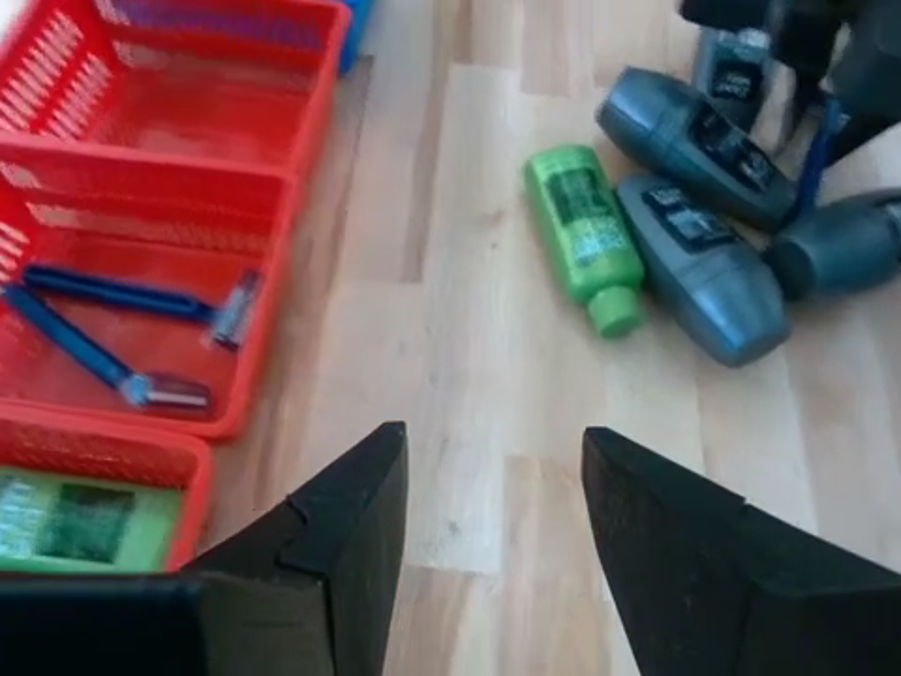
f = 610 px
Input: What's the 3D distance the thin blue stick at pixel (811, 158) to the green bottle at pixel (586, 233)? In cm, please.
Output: around 13.1 cm
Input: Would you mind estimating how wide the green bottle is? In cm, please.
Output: around 3.7 cm
